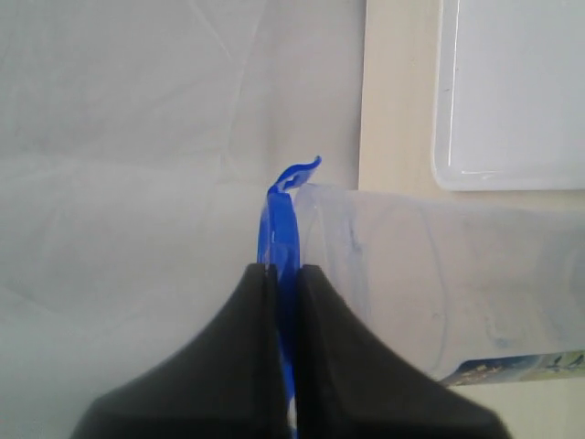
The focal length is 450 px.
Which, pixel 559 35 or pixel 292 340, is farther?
pixel 559 35

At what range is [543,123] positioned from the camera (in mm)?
279

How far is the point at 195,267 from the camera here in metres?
0.569

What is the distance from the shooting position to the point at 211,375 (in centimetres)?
6.5

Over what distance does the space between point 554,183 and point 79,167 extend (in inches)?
19.51

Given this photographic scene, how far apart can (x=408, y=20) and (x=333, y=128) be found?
0.172 metres

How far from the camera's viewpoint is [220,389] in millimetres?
60

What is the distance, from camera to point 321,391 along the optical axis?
0.062 meters

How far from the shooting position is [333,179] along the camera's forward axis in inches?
23.84

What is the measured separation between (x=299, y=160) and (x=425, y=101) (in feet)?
0.682

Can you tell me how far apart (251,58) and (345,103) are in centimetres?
13.8

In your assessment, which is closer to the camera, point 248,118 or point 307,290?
point 307,290

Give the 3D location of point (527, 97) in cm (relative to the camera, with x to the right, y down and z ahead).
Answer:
(15.4, -6.6, 29.4)

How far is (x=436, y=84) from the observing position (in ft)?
1.287

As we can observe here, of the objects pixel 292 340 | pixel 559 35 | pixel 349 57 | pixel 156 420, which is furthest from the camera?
pixel 349 57

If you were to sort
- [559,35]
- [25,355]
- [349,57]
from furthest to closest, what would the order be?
[349,57], [25,355], [559,35]

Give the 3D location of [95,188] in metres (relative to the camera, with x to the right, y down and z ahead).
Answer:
(-0.236, -0.012, 0.548)

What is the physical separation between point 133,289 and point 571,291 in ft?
1.626

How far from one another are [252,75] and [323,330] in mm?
541

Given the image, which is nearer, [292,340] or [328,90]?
[292,340]

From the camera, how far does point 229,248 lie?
57.8 cm

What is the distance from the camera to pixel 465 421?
2.06 inches

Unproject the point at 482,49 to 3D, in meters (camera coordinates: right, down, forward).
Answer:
(0.145, -0.113, 0.345)
